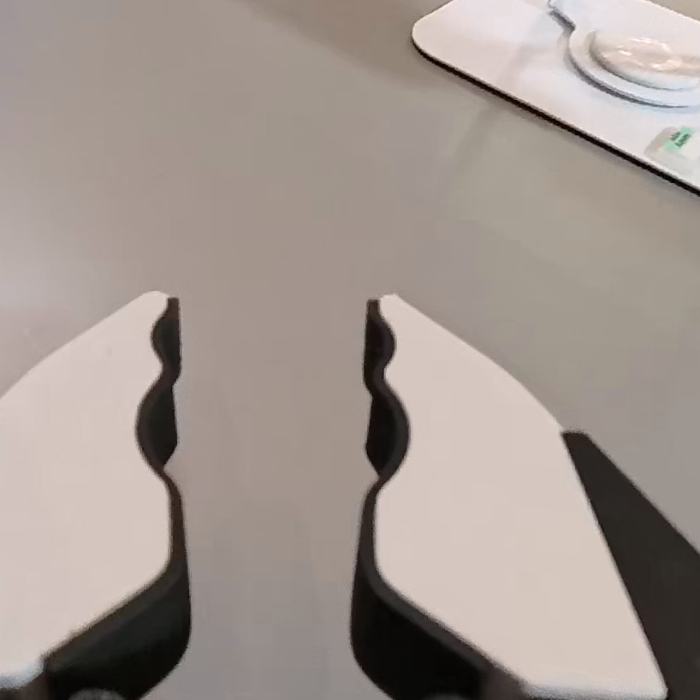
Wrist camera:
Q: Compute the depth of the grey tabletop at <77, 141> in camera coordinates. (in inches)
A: 11.6 in or so.
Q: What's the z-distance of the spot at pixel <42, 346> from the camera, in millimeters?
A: Estimated at 227 mm.
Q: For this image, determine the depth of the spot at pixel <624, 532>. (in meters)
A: About 0.084 m from the camera.
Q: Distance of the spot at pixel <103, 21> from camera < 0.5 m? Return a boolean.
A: true
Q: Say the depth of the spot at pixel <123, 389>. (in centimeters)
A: 9.8 cm, roughly.
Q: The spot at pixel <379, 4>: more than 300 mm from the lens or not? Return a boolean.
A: true
